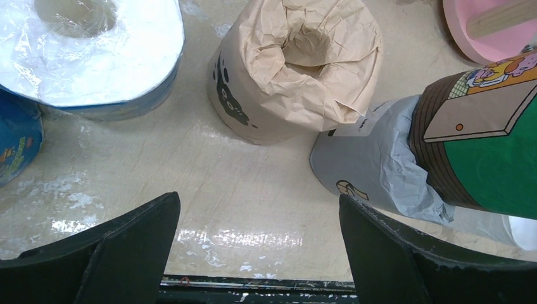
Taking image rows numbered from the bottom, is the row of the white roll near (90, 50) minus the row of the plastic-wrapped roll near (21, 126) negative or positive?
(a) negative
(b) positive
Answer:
(b) positive
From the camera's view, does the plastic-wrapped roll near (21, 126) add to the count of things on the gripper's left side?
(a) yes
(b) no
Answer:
(a) yes
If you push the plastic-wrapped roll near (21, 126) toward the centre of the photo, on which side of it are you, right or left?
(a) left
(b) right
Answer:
(a) left
